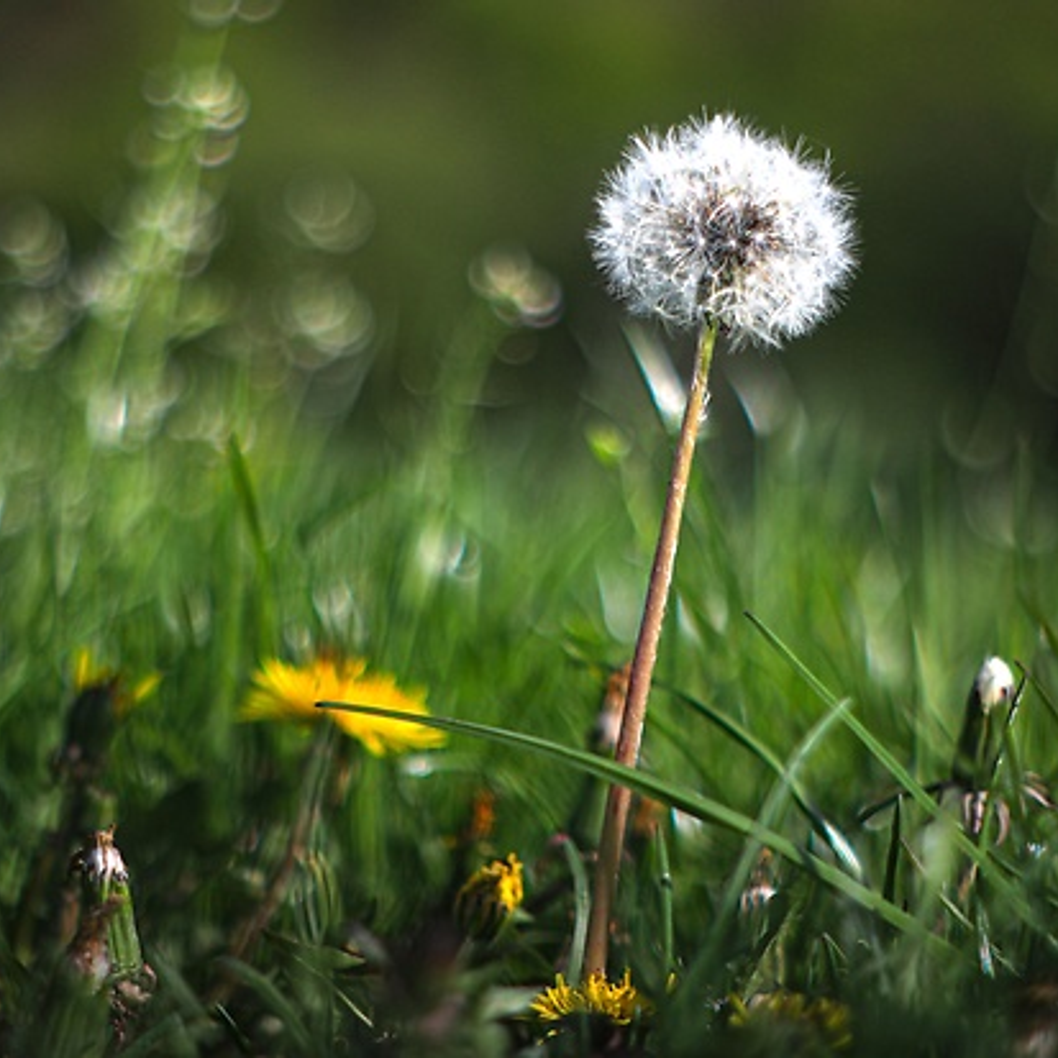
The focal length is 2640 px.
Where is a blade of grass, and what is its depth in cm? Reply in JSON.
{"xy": [662, 795], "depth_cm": 42.5}
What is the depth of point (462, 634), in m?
0.656
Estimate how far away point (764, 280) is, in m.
0.439
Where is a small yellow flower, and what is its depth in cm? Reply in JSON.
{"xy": [347, 690], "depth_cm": 52.5}
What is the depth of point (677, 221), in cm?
44.4
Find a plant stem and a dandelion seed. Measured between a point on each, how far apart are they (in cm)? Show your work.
Plant stem: pixel (644, 662), depth ~ 42.6 cm
Dandelion seed: pixel (723, 231), depth ~ 43.9 cm
Difference in the image plane ~ 7.2 cm
Depth difference = 43.9 - 42.6 = 1.3 cm
Straight-line distance = sqrt(difference in the image plane**2 + depth difference**2) = sqrt(7.2**2 + 1.3**2) = 7.3 cm
